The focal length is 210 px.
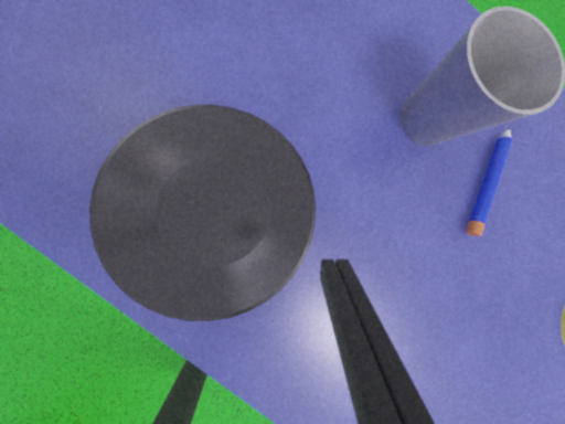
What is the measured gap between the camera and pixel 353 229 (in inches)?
8.15

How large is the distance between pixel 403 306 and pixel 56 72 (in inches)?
15.43

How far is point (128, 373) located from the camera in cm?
73.5

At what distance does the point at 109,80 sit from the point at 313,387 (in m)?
0.339

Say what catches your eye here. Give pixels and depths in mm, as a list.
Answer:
- plate (202,212): 186 mm
- cup (502,66): 178 mm
- marker (489,184): 220 mm

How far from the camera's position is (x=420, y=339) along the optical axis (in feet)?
0.676

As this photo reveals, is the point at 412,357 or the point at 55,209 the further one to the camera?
the point at 412,357

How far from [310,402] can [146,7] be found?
0.405 metres

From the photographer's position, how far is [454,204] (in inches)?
8.83

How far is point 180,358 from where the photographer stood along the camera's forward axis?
0.760 metres

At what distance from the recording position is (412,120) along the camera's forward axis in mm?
207

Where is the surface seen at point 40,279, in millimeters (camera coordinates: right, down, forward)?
(-854, 239, 725)

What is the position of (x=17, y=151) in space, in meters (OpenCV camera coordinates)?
(-0.225, -0.051, 0.175)

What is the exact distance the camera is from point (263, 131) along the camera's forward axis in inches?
7.18

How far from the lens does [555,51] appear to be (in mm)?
153

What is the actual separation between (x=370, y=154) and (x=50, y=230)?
11.84 inches

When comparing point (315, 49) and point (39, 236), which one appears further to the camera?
point (315, 49)

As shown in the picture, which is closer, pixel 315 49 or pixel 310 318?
pixel 310 318
